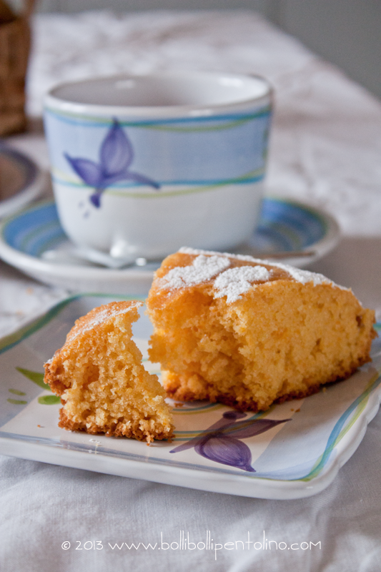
A grasp on the ceramic cup located at <158, 161> requires a jaw opening of about 9cm.
The ceramic cup located at <158, 161> sits 39cm from the camera.
Straight-line distance, the slice of cake located at <252, 329> to the ceramic cup located at <158, 161>: 11cm.
The camera sees the slice of cake located at <252, 329> at a depth of 31cm.
